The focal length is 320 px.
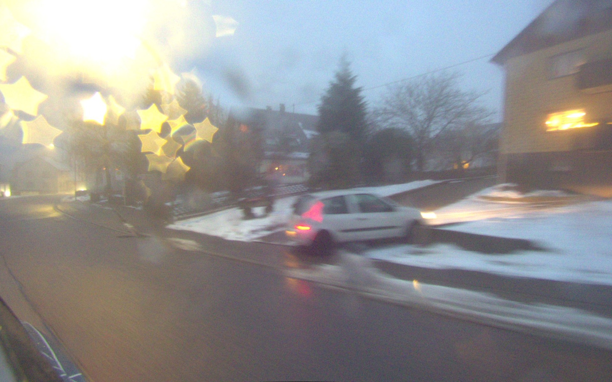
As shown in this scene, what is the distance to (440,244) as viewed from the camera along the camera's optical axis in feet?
21.3

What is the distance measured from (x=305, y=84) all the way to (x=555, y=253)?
5.98 metres

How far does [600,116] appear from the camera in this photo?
15035 mm

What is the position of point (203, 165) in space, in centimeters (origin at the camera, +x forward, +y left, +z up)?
(1560, 478, 115)

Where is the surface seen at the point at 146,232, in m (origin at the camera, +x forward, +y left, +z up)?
(11.66, 5.69, -1.53)

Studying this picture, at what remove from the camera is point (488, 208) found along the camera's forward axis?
12.3 meters

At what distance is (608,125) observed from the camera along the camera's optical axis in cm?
1356

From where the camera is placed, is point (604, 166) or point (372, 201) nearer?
point (372, 201)

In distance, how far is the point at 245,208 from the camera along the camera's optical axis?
41.0 ft

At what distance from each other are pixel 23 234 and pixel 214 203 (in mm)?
7316

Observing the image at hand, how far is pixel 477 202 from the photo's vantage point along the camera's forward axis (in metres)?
14.0

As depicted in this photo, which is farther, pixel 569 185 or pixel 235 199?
pixel 569 185

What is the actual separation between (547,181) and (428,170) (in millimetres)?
6908

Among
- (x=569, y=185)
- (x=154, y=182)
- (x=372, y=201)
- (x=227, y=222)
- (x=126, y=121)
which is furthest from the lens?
(x=126, y=121)

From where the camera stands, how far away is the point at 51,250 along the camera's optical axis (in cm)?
866

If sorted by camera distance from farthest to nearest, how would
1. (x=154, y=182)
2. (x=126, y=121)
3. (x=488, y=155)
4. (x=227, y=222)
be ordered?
(x=126, y=121) > (x=488, y=155) > (x=154, y=182) > (x=227, y=222)

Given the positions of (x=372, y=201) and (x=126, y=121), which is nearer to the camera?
(x=372, y=201)

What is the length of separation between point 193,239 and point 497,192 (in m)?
13.1

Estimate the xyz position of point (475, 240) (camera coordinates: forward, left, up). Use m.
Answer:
(6.21, -3.39, -0.96)

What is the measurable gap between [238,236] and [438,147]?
1783 centimetres

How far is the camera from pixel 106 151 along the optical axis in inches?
1442

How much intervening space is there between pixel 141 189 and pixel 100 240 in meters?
21.2

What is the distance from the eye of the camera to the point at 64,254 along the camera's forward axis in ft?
26.5
